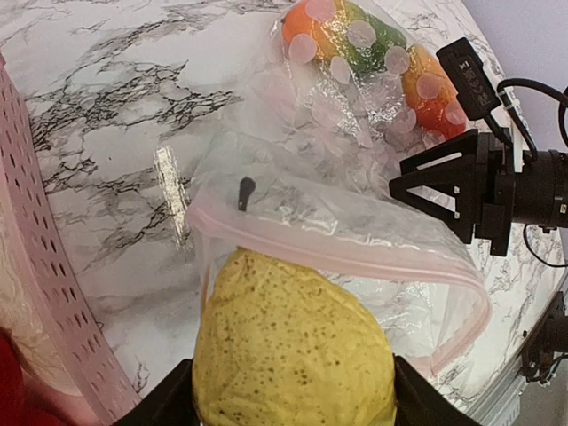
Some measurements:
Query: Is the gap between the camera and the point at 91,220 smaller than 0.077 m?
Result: No
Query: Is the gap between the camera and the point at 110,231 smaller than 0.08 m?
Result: No
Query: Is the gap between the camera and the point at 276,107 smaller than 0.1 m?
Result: No
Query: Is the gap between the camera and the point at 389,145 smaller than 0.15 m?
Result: No
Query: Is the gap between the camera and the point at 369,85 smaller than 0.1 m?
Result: No
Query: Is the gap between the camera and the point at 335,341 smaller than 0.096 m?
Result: Yes
